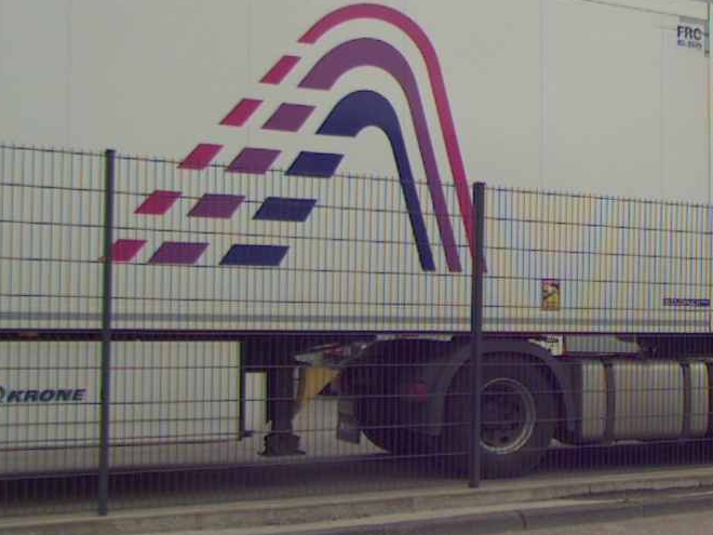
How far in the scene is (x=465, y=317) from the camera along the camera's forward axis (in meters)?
8.39

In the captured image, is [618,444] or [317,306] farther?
[618,444]

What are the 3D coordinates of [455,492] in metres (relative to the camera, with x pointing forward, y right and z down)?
(7.31, 0.70, 1.49)

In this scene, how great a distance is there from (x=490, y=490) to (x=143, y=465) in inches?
127

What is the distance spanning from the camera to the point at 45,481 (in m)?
7.78

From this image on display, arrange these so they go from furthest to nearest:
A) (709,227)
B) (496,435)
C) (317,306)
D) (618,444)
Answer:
(618,444) → (709,227) → (496,435) → (317,306)

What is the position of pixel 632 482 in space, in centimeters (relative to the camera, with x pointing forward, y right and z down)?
(791, 212, 158)

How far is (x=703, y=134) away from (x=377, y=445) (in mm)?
4248

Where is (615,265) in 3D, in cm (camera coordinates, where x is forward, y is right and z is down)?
(883, 220, -2)

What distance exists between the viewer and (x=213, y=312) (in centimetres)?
777

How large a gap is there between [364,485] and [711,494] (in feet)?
8.55

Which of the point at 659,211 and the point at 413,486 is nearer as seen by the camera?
the point at 413,486

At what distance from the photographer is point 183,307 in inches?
303

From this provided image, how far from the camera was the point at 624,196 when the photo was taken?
8945 millimetres

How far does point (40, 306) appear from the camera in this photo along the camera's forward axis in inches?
291

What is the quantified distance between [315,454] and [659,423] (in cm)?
298

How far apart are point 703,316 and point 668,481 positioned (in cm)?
173

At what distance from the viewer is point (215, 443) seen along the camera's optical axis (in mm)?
10875

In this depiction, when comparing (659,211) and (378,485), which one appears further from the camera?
(659,211)

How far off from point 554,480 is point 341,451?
279 centimetres

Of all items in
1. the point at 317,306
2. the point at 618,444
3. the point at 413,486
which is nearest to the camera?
the point at 413,486

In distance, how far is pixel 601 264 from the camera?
8764mm

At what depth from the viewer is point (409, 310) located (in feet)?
27.1
